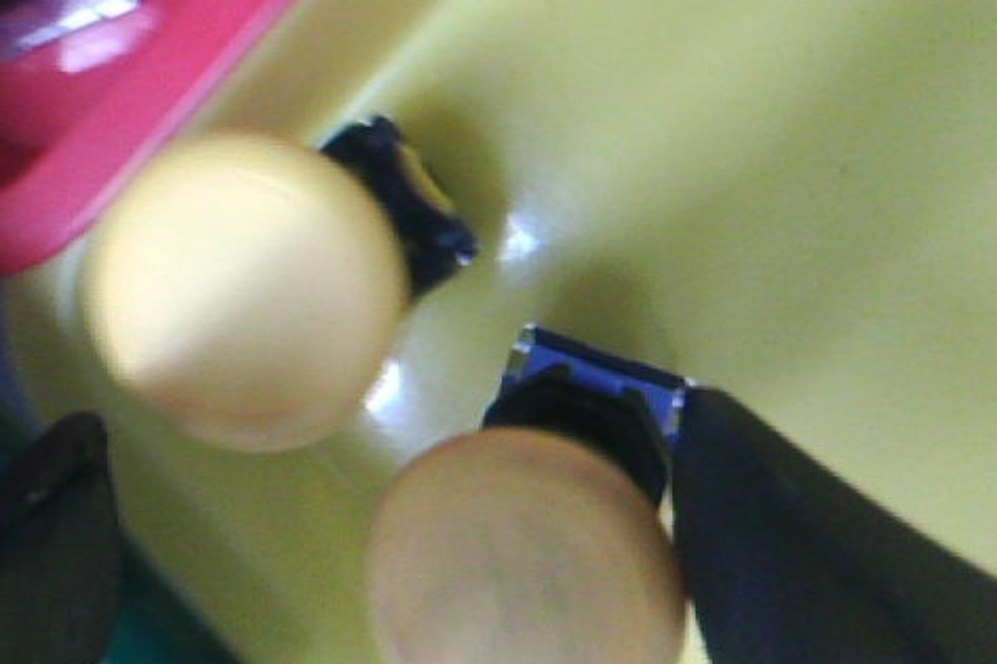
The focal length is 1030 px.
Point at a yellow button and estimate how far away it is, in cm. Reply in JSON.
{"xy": [525, 578], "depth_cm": 10.8}
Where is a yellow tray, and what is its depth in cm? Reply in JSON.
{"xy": [810, 36], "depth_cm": 17.9}
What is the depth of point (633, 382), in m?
0.15
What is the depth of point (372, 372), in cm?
12.1
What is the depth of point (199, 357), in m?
0.12
